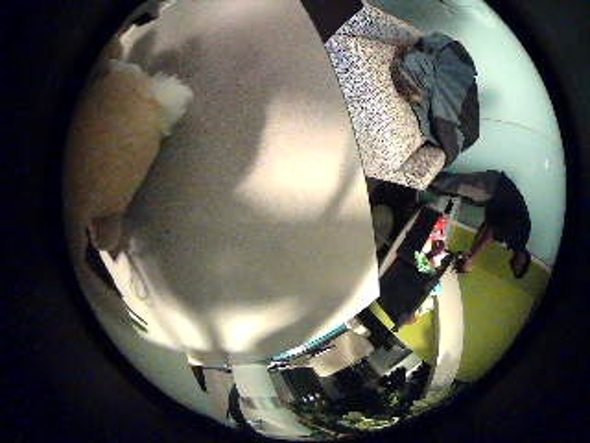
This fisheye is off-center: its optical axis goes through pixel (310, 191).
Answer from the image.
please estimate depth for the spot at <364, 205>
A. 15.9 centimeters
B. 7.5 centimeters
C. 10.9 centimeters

C

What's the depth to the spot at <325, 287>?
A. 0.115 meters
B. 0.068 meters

A

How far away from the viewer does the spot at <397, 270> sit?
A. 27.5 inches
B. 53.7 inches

A

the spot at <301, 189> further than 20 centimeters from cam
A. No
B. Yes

A

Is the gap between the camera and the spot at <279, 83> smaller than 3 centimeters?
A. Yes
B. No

B

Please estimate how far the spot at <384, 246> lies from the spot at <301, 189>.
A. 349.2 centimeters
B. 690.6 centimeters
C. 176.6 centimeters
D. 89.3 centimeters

C

